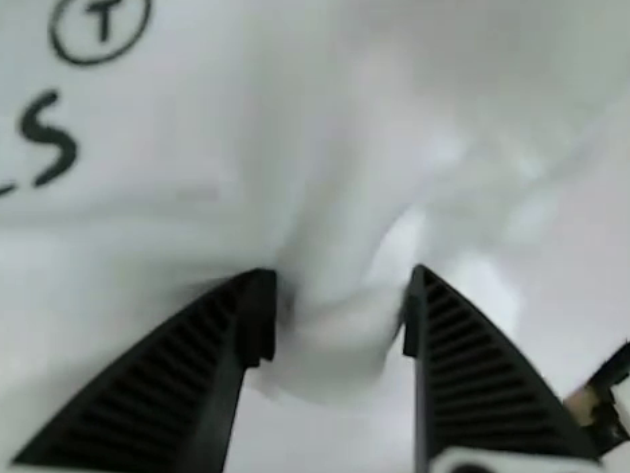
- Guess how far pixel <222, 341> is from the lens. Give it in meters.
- 0.138 m
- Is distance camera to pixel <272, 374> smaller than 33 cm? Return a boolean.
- true
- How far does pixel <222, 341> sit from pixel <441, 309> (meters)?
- 0.052 m
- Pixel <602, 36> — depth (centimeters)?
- 10.5 cm
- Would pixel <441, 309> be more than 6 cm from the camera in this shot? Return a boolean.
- true
